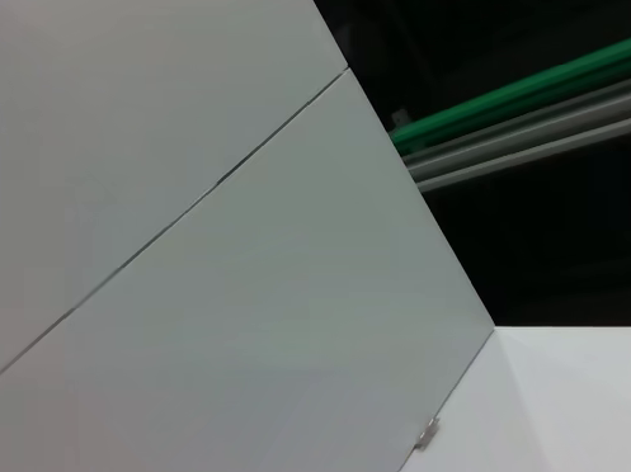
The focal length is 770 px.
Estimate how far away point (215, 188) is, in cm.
75.0
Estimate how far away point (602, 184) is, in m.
2.533
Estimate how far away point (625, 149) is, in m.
2.412
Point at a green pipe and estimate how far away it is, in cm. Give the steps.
Location: (537, 90)
Opposite edges: (551, 69), (562, 98)
Apparent size = √((562 − 551)² + (98 − 69)²) = 31 px
Real size ≈ 9.1 cm
Distance = focal length × real size ÷ apparent size = 770 × 9.1 ÷ 31 = 226.0 cm
